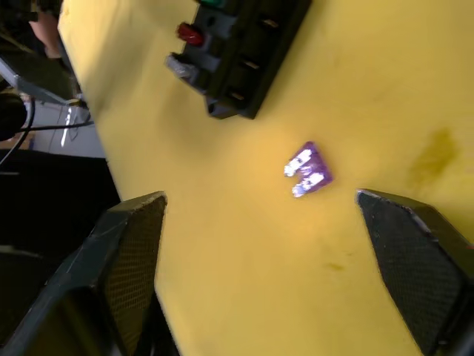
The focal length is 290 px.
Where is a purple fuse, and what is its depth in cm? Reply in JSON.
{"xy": [307, 169], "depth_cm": 11.6}
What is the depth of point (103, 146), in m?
0.289
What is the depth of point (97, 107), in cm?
31.0
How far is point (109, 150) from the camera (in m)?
0.274
